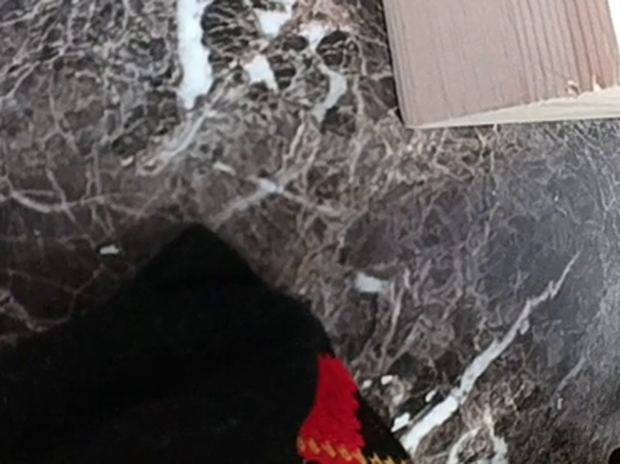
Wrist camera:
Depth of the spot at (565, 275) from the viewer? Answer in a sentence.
The spot at (565, 275) sits about 0.165 m away.
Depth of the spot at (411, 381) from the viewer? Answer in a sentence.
The spot at (411, 381) sits about 0.127 m away.
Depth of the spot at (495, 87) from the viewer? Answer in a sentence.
The spot at (495, 87) sits about 0.102 m away.
